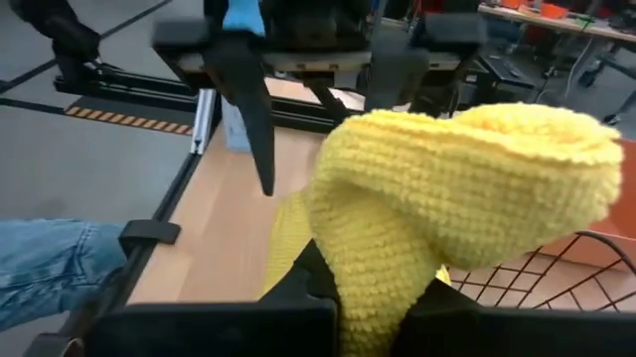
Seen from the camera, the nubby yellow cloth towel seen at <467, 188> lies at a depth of 6.1 cm.
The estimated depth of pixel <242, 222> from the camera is 39.8 cm.
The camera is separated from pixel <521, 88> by 197.0 cm.
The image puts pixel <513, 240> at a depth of 6.2 cm.
